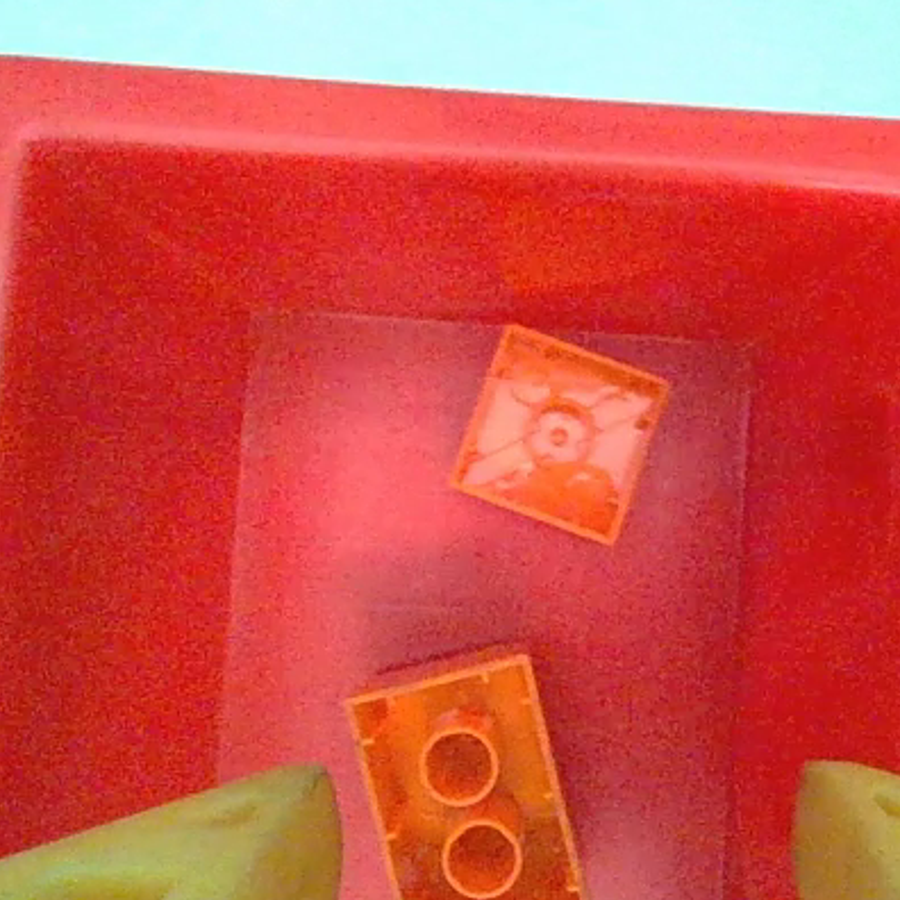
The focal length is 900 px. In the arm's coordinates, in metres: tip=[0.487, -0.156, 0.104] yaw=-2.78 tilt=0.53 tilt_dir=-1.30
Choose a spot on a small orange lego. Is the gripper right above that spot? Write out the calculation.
Small orange lego: at (562, 423)
Spot straight below the gripper: (545, 705)
Gap right in the picture ≈ 0.004 m
Gap up in the picture ≈ 0.051 m
Picture right, in the arm's axes = (cos(yaw), sin(yaw)) = (cos(-2.78), sin(-2.78)) = (-0.935, -0.354)
Picture up, in the arm's axes = (-sin(yaw), cos(yaw)) = (0.354, -0.935)
Move = gap right × picture right + gap up × picture up = 0.004 × (-0.935, -0.354) + 0.051 × (0.354, -0.935) = (0.014, -0.049) m
New position = tip + move = (0.487, -0.156) + (0.014, -0.049) = (0.501, -0.205) m
Distance to move = √(0.014² + (-0.049)²) = 0.051 m
Lined up (within 0.02 m)? 0.051 ≥ 0.02, so no
